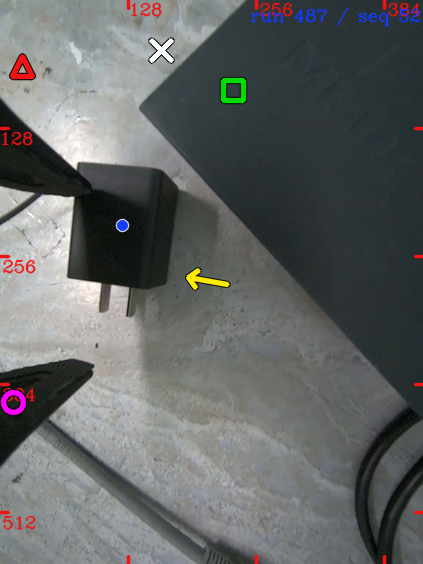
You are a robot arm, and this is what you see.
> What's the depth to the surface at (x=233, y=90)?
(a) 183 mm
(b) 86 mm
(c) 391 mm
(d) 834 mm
b
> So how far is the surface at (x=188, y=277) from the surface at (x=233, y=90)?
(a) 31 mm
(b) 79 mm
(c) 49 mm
b
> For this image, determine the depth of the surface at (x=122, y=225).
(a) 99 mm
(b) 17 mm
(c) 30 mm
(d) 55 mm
a
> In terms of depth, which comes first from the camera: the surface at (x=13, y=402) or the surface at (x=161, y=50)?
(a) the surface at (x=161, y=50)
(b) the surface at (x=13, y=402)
b
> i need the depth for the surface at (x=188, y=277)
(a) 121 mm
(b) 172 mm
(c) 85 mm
a
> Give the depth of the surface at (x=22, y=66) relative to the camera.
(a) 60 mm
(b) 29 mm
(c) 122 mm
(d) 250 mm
c
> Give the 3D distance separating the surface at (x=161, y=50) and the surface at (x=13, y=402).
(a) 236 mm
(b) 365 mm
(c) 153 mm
c
